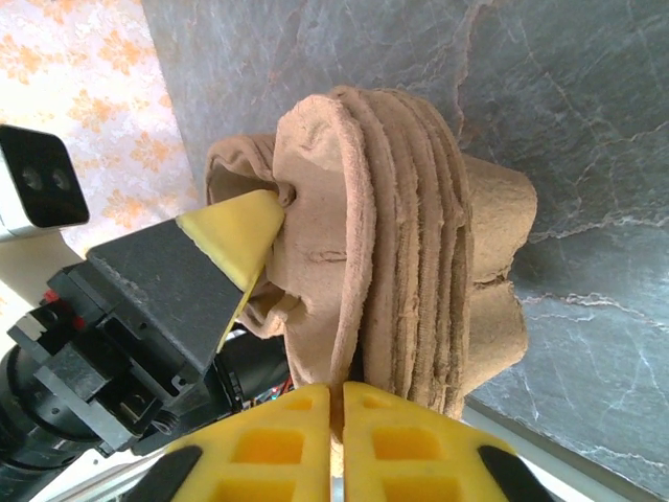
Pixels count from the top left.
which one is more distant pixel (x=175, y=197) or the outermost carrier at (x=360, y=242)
Pixel (x=175, y=197).

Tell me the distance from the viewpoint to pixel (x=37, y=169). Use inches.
About 6.7 inches.

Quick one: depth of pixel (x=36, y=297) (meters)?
About 0.164 meters.

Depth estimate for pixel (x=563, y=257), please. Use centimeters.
About 13.7 centimeters.

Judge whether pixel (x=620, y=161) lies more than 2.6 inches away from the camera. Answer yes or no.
Yes.

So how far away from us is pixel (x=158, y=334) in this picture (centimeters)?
About 15.1 centimeters.

